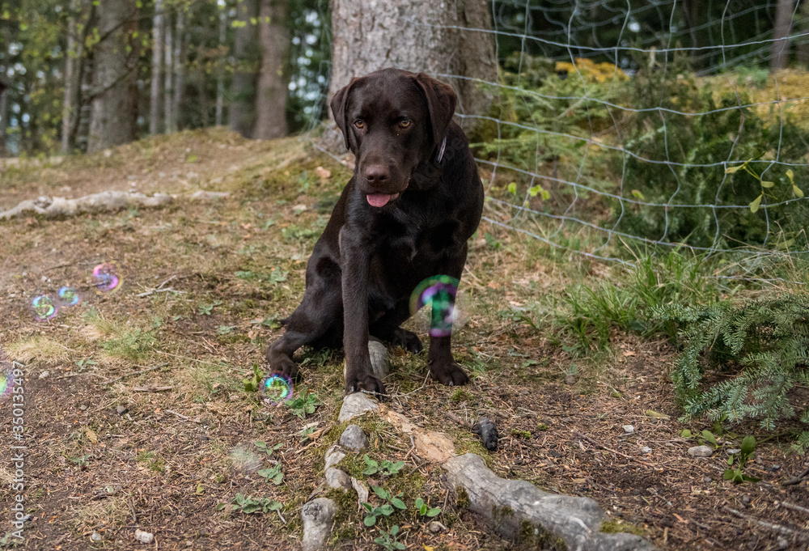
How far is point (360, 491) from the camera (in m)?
2.147
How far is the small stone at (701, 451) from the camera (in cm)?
240.4
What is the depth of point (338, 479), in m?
2.184
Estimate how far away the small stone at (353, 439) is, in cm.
236.1
